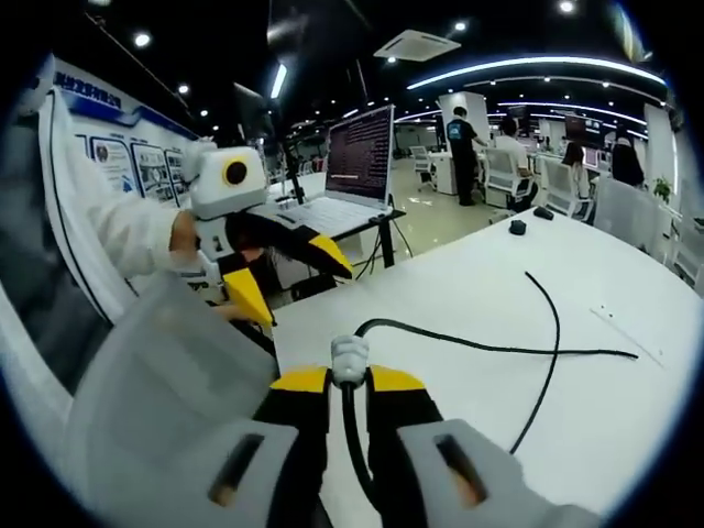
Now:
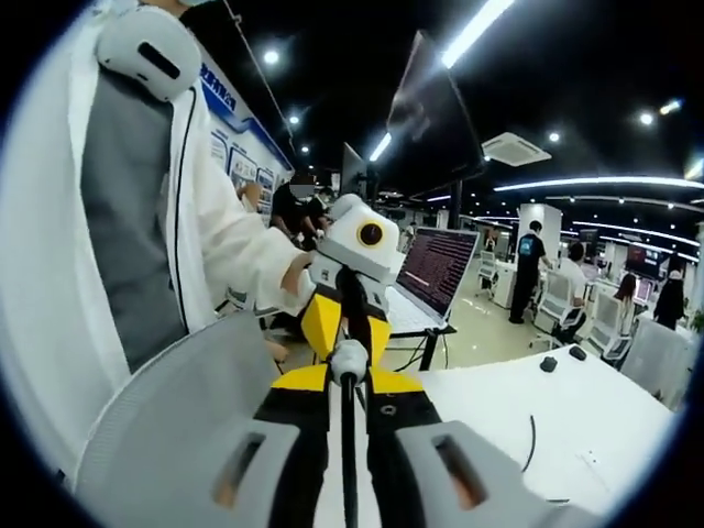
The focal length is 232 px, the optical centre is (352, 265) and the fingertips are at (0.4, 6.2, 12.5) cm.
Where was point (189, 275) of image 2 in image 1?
[93, 267]
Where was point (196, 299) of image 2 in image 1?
[108, 288]
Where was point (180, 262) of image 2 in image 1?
[79, 257]
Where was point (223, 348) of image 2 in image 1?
[154, 326]
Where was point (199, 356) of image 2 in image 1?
[130, 346]
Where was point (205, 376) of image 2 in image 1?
[150, 366]
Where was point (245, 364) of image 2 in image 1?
[197, 339]
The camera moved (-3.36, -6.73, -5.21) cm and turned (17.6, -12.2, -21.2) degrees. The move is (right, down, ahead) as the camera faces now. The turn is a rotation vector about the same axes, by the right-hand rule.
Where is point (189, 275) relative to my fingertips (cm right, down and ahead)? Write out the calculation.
Same point in image 1: (93, 267)
Lens distortion: too large to triangulate
Depth by eye: about 26.2 cm
Right of the camera: about -22.4 cm
Down from the camera: about 1.4 cm
From the fingertips = (right, down, depth) - fingertips = (-22.4, 1.4, 26.2) - (0.4, 6.2, 12.5) = (-22.8, -4.8, 13.7) cm
Between the fingers? no
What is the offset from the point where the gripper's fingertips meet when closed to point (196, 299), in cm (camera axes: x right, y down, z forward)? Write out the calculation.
Same point in image 1: (108, 288)
Lens distortion: too large to triangulate
Depth by eye: about 27.3 cm
Right of the camera: about -22.2 cm
Down from the camera: about 4.9 cm
From the fingertips = (right, down, depth) - fingertips = (-22.2, 4.9, 27.3) - (0.4, 6.2, 12.5) = (-22.6, -1.3, 14.8) cm
Between the fingers? no
